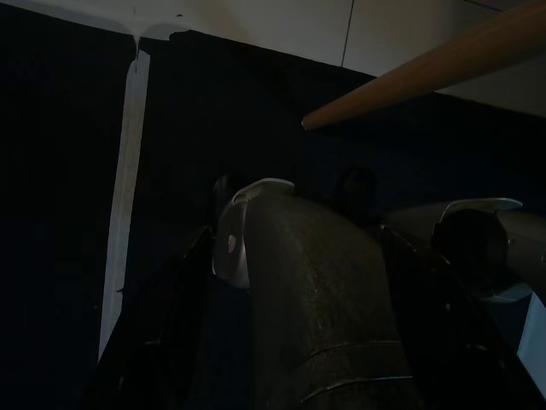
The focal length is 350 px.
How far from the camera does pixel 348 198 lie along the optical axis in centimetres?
67.1

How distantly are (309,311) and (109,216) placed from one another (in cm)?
56.5

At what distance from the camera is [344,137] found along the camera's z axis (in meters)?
0.65

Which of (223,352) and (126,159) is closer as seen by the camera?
(126,159)

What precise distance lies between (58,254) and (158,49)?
385 mm

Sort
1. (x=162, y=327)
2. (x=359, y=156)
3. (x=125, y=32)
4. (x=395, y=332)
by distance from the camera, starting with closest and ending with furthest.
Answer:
1. (x=162, y=327)
2. (x=395, y=332)
3. (x=125, y=32)
4. (x=359, y=156)

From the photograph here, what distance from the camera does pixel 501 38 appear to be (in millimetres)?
218

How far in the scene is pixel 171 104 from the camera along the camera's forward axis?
586 millimetres

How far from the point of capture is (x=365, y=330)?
0.10 m

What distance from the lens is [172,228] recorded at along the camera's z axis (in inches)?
24.38

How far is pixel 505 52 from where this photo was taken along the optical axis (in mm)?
222

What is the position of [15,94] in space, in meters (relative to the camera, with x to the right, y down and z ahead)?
(-0.408, -0.172, 0.540)

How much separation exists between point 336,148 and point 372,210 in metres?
0.14

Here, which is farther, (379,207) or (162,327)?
(379,207)

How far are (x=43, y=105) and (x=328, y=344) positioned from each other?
62.4 centimetres

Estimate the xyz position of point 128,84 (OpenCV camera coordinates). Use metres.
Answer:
(-0.243, -0.196, 0.567)

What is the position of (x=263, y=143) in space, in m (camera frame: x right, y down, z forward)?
(-0.023, -0.108, 0.624)

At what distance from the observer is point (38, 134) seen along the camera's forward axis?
1.819ft

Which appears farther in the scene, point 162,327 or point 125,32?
point 125,32

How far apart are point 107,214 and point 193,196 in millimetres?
148

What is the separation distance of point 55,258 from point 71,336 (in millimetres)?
144

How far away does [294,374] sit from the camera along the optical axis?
0.328 ft

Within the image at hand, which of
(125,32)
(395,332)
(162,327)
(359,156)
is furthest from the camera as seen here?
(359,156)
